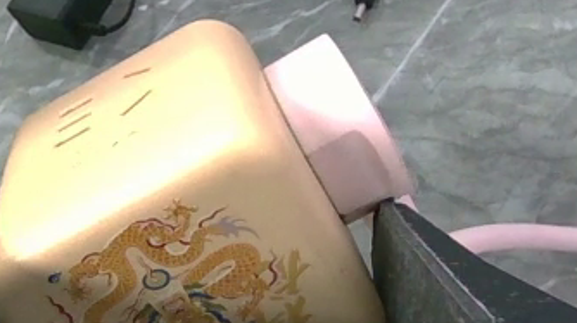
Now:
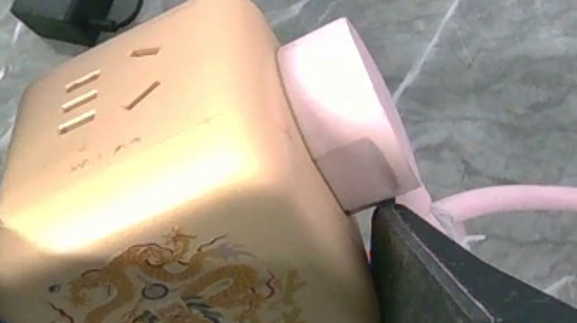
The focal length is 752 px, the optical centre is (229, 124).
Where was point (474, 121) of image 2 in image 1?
[430, 141]
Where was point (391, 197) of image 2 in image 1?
on the gripper
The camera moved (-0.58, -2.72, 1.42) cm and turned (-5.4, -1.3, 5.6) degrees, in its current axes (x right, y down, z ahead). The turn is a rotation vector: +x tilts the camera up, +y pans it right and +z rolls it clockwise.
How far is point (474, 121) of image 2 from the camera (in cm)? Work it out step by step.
Same point in image 1: (430, 141)
Lens distortion: small
With the camera's turn undone = (430, 141) rotated by (5.4, 1.3, -5.6) degrees = (446, 49)
Disparity in y = 49 - 121 = -72 px
Pixels from centre = 49 - 124 = -75 px
Depth = (focal length * move down - pixels from centre * move ahead) / disparity = (752 * (-2.72) - (-75) * 1.42) / (-72) = (-2045.44 - (-106.5)) / (-72) = -1938.94 / (-72) = 26.9 cm
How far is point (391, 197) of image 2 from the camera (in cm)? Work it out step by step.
Same point in image 1: it moves with the camera, so can't triangulate
Estimated depth ≈ 13.8 cm
